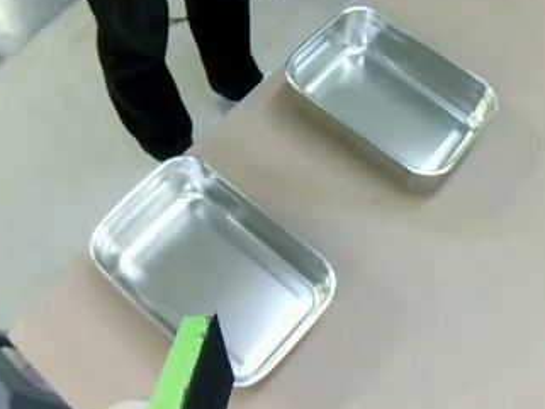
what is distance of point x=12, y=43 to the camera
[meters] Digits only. 1.817
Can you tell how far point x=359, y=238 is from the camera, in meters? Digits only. 0.554
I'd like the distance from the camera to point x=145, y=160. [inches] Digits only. 64.3
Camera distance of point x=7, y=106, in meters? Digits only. 1.724
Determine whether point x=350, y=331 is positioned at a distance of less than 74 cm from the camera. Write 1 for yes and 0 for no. 1
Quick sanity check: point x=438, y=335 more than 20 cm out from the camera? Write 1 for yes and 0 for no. 1
